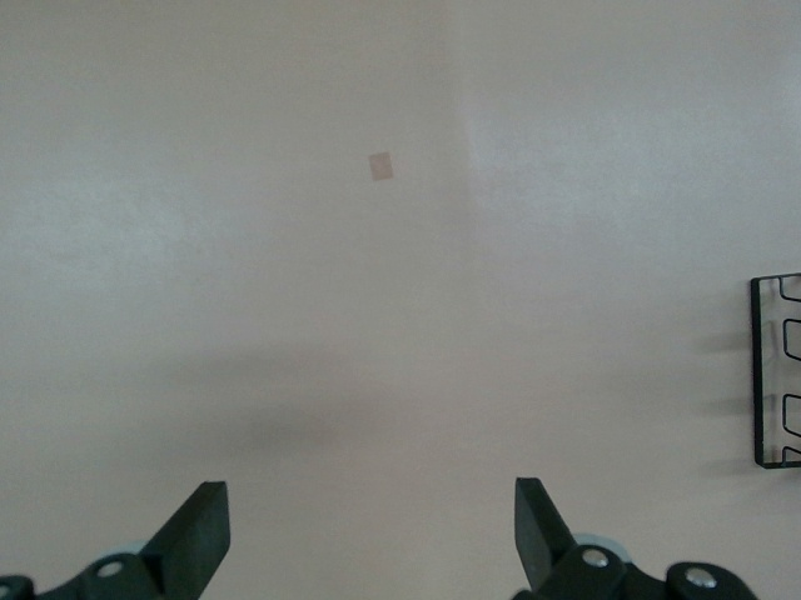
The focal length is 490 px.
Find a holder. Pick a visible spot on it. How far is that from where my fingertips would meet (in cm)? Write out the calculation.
Where the fingertips would meet: pixel (374, 488), depth ~ 16.4 cm
Holder: pixel (775, 371), depth ~ 56.4 cm
Ahead = object depth - fingertip depth = 56.4 - 16.4 = 40.0 cm
Right of the fingertips ~ 44.6 cm
Down from the fingertips ~ 1.6 cm
Distance = sqrt(ahead**2 + right**2 + down**2) = sqrt(40.0**2 + 44.6**2 + 1.6**2) = 59.9 cm
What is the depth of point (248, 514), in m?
0.60
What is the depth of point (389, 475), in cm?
59.1
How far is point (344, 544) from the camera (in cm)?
60.2
